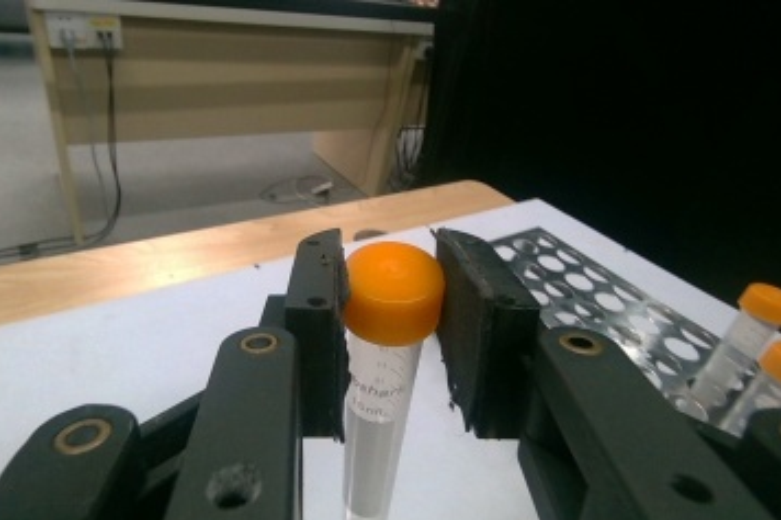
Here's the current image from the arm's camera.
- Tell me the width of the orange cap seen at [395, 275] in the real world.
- 0.7 inches
